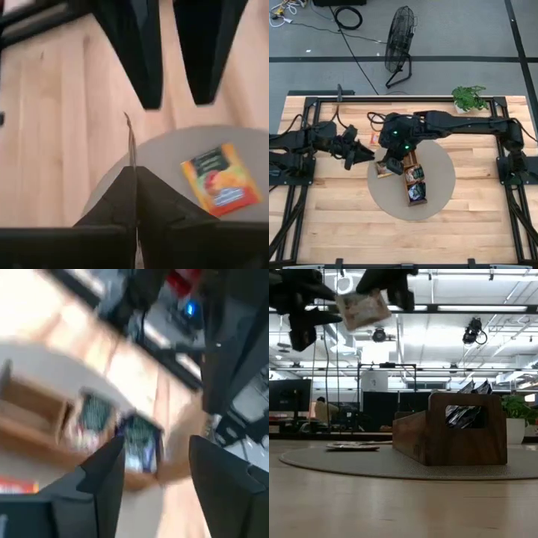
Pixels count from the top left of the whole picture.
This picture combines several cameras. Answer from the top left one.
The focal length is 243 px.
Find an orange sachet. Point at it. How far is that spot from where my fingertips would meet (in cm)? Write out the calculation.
Where the fingertips would meet: pixel (135, 177), depth ≈ 10.9 cm
Orange sachet: pixel (220, 179), depth ≈ 29.6 cm
Forward = object depth - fingertip depth = 29.6 - 10.9 = 18.7 cm
Right of the fingertips ≈ 12.3 cm
Down from the fingertips ≈ 3.5 cm
Straight-line distance = √(forward² + right² + down²) = √(18.7² + 12.3² + 3.5²) = 22.7 cm
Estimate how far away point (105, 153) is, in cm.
36.7
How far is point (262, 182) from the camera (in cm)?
28.2
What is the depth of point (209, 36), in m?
0.115
